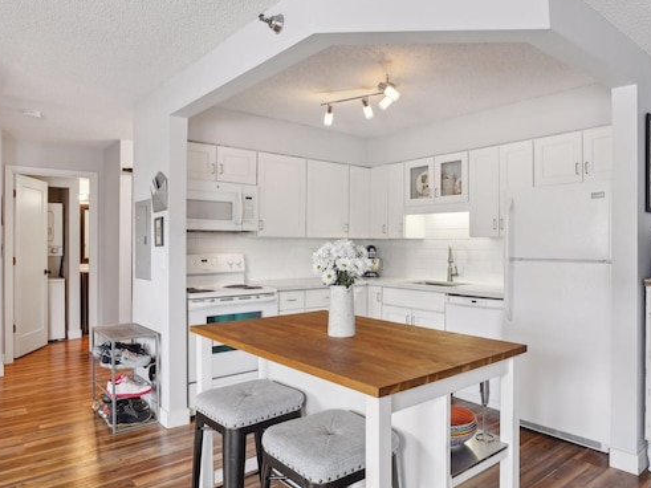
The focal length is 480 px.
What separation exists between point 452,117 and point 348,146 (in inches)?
46.8

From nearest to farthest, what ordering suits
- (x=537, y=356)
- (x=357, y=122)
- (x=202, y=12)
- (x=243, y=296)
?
(x=202, y=12) → (x=537, y=356) → (x=243, y=296) → (x=357, y=122)

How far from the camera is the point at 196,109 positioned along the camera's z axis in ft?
10.7

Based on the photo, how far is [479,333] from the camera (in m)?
3.55

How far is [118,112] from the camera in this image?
4188 mm

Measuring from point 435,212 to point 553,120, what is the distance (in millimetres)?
1272

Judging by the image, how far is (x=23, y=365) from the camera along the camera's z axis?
16.8 feet

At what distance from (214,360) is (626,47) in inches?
129

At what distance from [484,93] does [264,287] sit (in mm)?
2341

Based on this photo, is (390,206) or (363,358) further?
(390,206)

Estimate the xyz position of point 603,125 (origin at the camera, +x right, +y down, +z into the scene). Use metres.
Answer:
(1.95, -0.83, 3.30)

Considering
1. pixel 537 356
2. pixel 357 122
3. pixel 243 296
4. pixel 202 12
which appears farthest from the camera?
pixel 357 122

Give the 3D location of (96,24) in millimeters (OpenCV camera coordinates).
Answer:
(-1177, -1129, 2577)

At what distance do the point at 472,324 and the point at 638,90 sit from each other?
6.13 ft

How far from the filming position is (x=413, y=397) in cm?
145

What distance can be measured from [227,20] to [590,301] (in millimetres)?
2588

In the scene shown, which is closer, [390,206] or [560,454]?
[560,454]

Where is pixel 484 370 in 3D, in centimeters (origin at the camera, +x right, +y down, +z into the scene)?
(57, 45, 169)

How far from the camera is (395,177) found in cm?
483

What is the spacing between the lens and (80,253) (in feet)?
22.3

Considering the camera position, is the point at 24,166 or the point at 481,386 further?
the point at 24,166

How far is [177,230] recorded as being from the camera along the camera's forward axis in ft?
11.2

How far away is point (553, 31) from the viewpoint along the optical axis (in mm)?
2012
